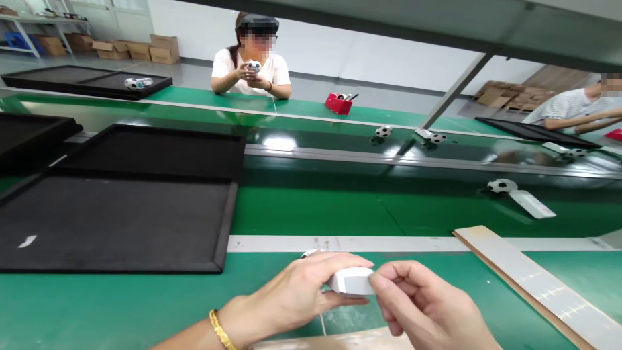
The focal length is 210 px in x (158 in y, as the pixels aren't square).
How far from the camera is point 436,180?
1.730 m

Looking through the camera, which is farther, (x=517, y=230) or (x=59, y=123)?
(x=517, y=230)

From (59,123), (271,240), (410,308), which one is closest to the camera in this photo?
(410,308)

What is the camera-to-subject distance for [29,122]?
1.526 ft

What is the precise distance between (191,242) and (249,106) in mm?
1148

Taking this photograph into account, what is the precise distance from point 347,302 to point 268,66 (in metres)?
1.408

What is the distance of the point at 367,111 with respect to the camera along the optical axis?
4.389ft

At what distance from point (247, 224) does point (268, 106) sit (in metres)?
1.069

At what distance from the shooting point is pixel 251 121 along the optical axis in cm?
119.2

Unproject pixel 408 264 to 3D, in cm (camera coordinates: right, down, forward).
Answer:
(8.9, 11.2, 22.3)

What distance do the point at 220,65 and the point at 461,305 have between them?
1.412 metres

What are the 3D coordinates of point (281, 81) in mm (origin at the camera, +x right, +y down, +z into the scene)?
(-181, -743, 1227)

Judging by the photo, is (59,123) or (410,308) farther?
(59,123)

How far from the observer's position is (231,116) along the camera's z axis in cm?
117.4

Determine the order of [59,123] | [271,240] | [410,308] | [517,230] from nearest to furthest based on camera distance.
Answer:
[410,308] → [271,240] → [59,123] → [517,230]

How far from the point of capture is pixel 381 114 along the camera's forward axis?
138.0cm

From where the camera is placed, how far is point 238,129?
115.5 cm

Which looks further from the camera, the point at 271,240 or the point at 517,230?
the point at 517,230

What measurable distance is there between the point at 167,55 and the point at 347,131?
5.245m

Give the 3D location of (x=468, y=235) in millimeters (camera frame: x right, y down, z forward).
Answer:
(360, 187, 570)

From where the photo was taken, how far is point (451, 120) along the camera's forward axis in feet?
5.718

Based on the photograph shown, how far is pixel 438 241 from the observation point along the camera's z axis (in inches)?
21.22

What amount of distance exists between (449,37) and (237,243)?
1113 millimetres
